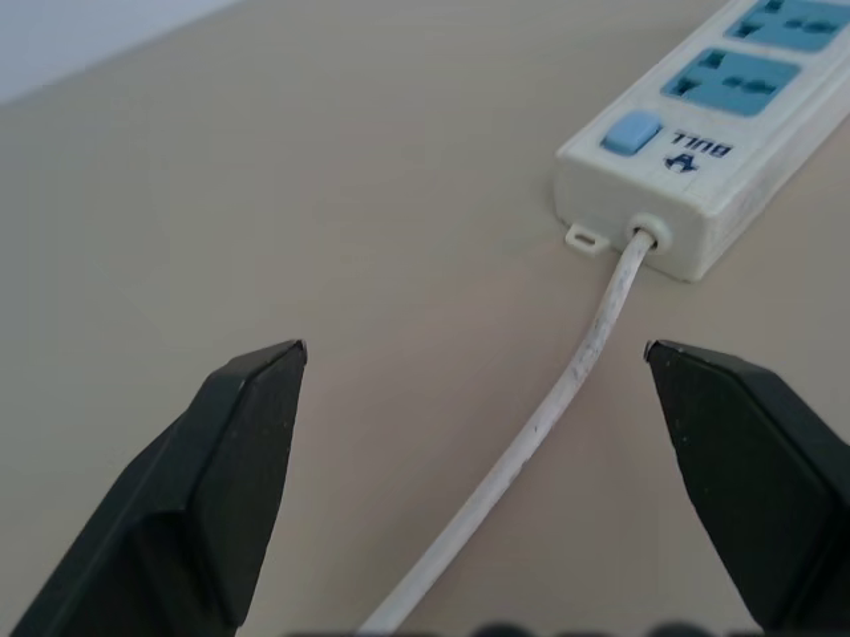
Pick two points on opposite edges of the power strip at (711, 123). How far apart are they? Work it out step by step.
Real span ≈ 6.2 cm
Edges: (651, 69), (780, 186)
Span in the image = √((780 − 651)² + (186 − 69)²) = 174 px
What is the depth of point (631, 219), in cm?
16.8
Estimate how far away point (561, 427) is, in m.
0.15
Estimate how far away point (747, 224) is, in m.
0.18
